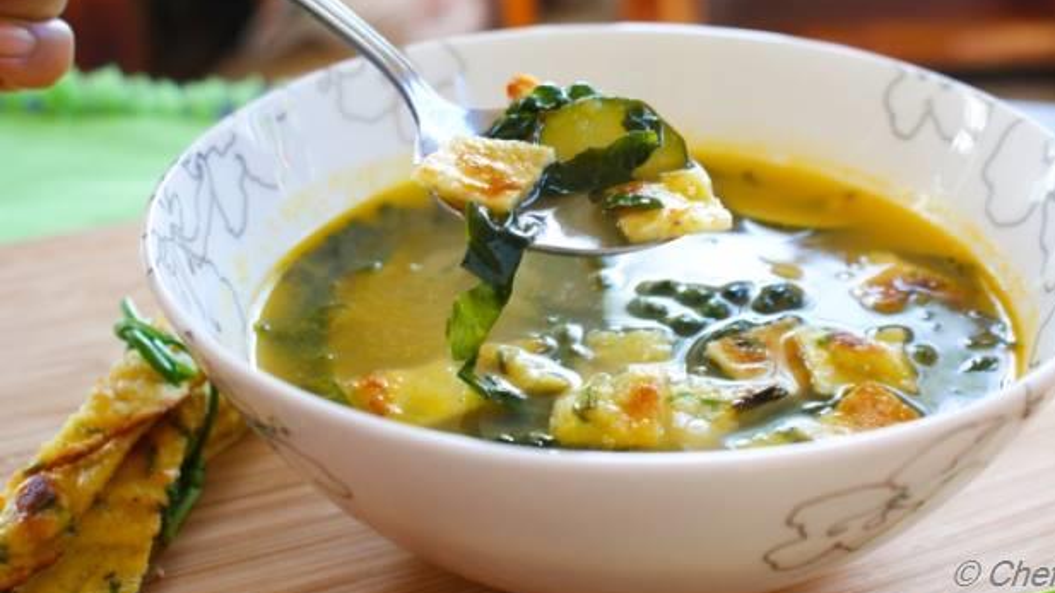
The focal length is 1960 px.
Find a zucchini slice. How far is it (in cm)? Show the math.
Location: (611, 129)
Opposite edges: (544, 118), (684, 146)
Apparent size = √((684 - 544)² + (146 - 118)²) = 143 px
Actual size ≈ 2.8 cm
Depth = focal length × actual size / apparent size = 1960 × 2.8 / 143 = 38.4 cm
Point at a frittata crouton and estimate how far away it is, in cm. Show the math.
Location: (484, 171)
Opposite edges: (414, 176), (554, 159)
Apparent size = √((554 - 414)² + (176 - 159)²) = 141 px
Actual size ≈ 2.7 cm
Depth = focal length × actual size / apparent size = 1960 × 2.7 / 141 = 37.5 cm
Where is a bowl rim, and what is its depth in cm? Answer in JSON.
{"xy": [647, 460], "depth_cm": 29.3}
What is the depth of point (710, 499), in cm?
29.6
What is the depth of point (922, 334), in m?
0.383
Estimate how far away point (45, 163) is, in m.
0.520
